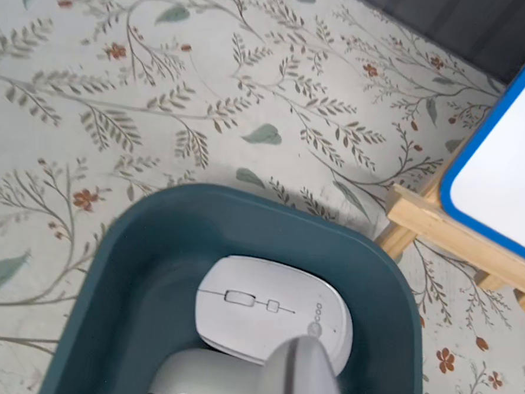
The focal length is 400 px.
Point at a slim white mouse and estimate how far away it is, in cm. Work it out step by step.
Location: (261, 301)
Endpoints: (196, 295), (352, 334)
Apparent size = √((352 - 196)² + (334 - 295)²) = 161 px
Physical size ≈ 9.0 cm
Depth = focal length × physical size / apparent size = 400 × 9.0 / 161 = 22.4 cm
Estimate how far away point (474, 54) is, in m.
0.45
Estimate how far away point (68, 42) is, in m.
0.27
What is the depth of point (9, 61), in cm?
24.9
